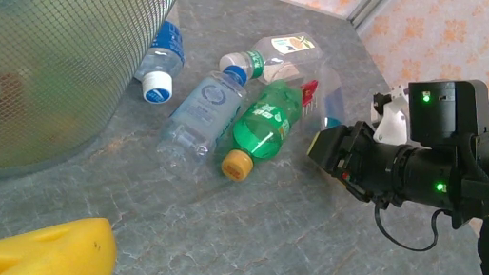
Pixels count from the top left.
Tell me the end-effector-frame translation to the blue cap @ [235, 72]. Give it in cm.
left 7.5 centimetres, down 10.5 centimetres and forward 36.9 centimetres

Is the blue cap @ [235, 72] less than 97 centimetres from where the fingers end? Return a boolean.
true

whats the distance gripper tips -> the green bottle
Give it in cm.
~32.6 centimetres

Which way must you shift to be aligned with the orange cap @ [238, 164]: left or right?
left

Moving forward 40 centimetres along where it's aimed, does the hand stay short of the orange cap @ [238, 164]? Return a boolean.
false

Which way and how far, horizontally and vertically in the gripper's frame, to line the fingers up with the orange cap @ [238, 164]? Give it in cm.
left 5.8 centimetres and down 15.8 centimetres

